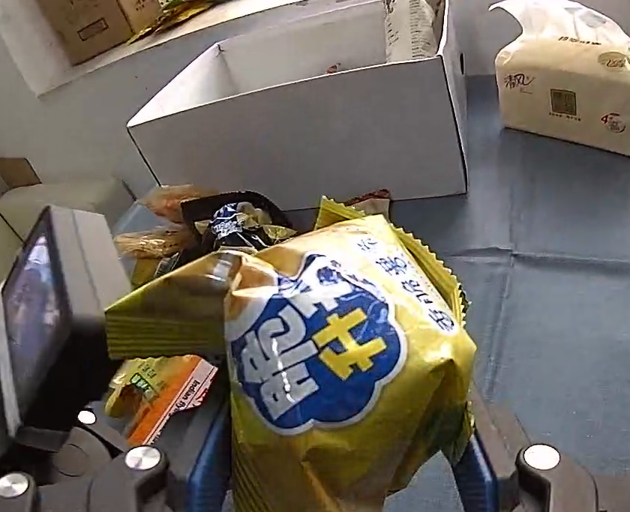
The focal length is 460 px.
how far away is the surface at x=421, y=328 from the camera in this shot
8.8 centimetres.
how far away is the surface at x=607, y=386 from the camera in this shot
20.6 centimetres.
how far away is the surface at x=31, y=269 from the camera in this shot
16.5 centimetres.
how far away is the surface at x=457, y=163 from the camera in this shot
33.7 centimetres.
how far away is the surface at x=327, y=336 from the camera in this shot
8.7 centimetres.
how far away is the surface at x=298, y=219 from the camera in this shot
40.4 centimetres.
